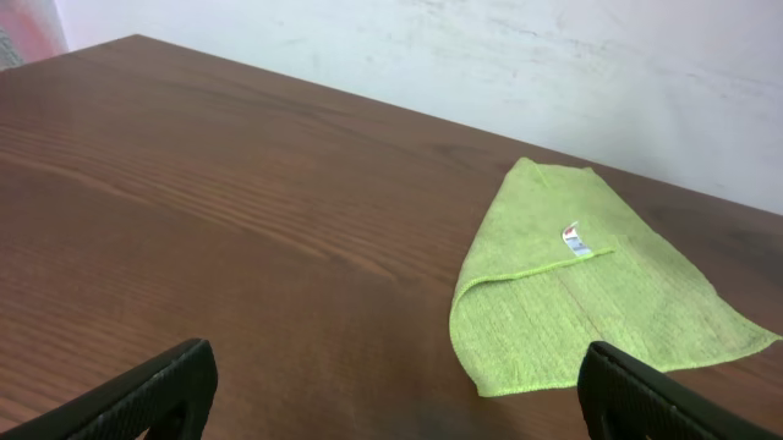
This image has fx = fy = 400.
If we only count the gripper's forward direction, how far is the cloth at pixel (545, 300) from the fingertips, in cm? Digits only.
20.8
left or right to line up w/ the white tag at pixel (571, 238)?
right
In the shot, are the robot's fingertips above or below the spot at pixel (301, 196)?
below
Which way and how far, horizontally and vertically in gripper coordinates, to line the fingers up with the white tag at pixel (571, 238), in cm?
right 18.7 / down 12.8
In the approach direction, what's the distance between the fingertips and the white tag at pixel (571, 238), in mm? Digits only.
296
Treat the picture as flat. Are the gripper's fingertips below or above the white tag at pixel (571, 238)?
below
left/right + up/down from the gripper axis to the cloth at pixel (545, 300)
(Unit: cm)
right 13.0 / down 14.0
